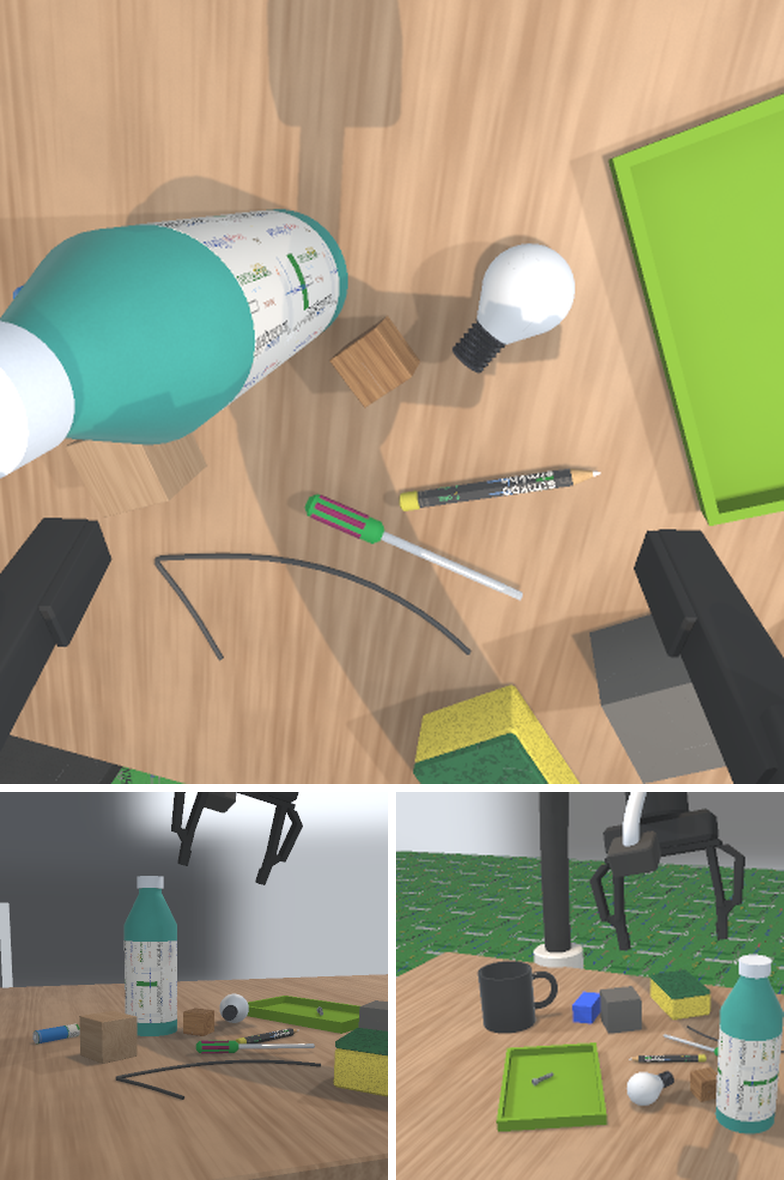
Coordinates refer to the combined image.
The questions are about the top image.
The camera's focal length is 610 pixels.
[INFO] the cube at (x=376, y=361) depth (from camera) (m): 0.260
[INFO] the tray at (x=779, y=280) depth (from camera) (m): 0.241
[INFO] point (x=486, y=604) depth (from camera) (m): 0.319
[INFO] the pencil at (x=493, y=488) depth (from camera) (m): 0.288
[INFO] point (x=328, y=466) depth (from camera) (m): 0.311
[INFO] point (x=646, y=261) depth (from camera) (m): 0.239
